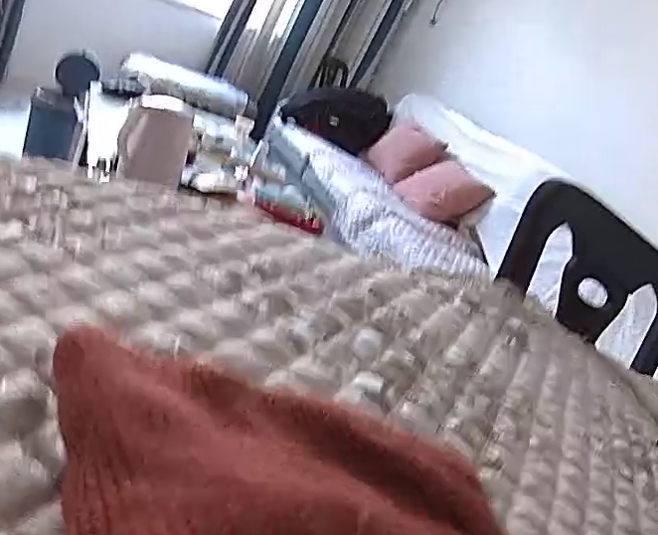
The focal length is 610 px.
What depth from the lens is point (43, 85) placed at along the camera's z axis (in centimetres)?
365.3

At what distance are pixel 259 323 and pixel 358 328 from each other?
8.8cm

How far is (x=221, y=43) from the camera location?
405.2 cm

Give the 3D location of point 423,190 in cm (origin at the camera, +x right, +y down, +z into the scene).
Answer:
(47.4, -39.5, 301.1)

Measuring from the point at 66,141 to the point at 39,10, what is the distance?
74.46 inches

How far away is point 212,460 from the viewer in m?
0.17

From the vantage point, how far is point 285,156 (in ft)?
10.89

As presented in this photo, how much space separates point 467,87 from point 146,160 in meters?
2.87

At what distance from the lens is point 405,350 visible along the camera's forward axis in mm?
429

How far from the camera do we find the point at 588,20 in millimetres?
2980

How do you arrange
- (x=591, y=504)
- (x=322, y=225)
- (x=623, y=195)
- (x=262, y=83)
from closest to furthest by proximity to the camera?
(x=591, y=504), (x=322, y=225), (x=623, y=195), (x=262, y=83)

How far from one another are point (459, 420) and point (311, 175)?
2.67 metres

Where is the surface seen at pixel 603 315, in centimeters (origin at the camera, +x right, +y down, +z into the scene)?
(40.4, 4.2, 83.6)

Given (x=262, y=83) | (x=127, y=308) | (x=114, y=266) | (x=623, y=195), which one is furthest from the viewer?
(x=262, y=83)

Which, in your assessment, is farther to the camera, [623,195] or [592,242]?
[623,195]

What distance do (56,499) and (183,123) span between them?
125.1 centimetres

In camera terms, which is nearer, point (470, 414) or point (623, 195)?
point (470, 414)

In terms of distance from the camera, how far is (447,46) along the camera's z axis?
13.022 ft

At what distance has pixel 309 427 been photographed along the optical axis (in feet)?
0.70

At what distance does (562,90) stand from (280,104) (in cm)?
169.6

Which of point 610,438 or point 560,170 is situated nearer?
point 610,438

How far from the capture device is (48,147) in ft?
7.68

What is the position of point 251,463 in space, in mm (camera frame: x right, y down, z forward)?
(-23, 59, 177)
